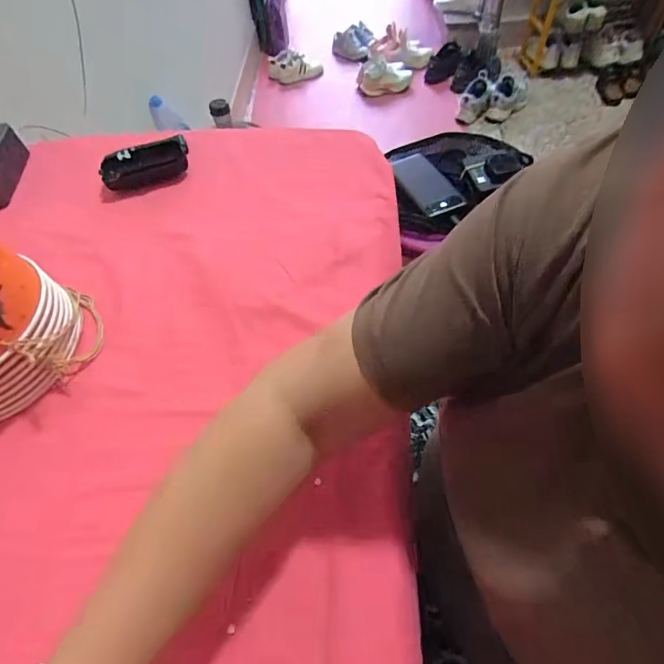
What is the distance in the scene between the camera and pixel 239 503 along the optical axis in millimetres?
246

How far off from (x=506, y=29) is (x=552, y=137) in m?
0.908

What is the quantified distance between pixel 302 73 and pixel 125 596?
2681 mm

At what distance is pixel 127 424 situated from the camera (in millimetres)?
378

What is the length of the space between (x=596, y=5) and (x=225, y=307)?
8.255 feet

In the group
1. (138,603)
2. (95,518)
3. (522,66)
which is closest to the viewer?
(138,603)

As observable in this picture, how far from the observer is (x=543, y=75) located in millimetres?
2135

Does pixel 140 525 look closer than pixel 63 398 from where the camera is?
Yes

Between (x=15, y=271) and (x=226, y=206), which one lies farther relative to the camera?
(x=226, y=206)

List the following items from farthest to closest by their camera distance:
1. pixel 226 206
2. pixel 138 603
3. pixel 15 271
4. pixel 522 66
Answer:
1. pixel 522 66
2. pixel 226 206
3. pixel 15 271
4. pixel 138 603

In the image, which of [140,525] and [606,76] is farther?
[606,76]

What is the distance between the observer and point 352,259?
469 millimetres

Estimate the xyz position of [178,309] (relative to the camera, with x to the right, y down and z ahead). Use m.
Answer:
(-0.161, -0.023, 0.443)

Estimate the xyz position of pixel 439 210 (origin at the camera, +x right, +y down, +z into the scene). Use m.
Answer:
(0.160, -0.181, 0.630)

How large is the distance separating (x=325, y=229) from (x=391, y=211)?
8.4 cm

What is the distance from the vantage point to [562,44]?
2067 mm

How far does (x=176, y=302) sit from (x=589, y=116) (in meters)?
2.230

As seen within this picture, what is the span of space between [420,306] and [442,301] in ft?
0.041

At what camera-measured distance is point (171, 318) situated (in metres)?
0.436

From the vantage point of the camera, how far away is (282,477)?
256 millimetres

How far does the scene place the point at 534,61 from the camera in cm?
210.8

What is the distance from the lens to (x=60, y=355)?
0.395 m

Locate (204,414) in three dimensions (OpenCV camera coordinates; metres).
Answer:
(-0.116, 0.075, 0.381)
